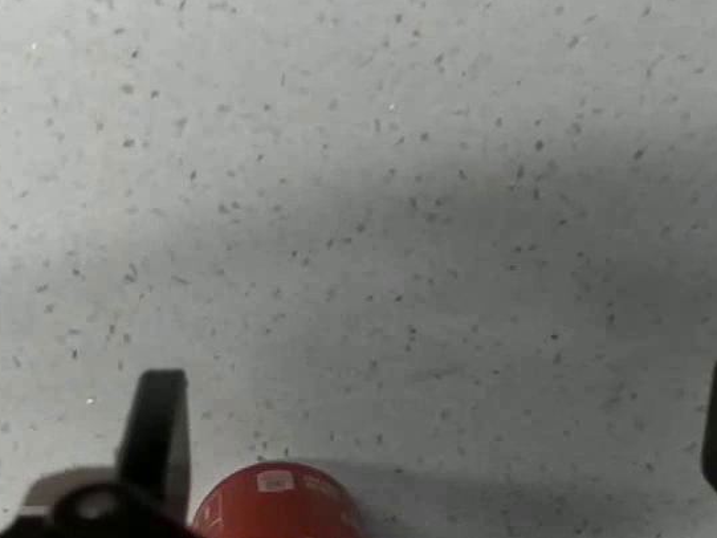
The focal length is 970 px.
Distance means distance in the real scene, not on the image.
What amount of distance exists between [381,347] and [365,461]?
0.037m

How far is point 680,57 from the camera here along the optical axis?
0.280m

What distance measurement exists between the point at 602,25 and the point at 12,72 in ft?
0.518

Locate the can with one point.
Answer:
(284, 514)

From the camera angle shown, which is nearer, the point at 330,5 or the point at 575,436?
the point at 330,5

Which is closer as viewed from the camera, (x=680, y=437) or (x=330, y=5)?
(x=330, y=5)

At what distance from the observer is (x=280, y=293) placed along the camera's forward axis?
28.0cm

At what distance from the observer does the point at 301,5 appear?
25.7 cm

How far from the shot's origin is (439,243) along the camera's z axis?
283 millimetres

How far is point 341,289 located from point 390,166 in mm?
38

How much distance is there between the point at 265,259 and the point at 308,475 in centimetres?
6.4

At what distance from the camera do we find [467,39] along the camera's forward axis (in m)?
0.268

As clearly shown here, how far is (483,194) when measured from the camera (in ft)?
0.923

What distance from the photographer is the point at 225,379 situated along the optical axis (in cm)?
28.4

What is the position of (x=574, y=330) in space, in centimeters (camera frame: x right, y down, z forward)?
(6.4, 1.9, 29.9)

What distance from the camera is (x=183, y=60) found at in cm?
25.5

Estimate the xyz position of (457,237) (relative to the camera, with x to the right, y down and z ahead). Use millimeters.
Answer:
(28, -9, 284)
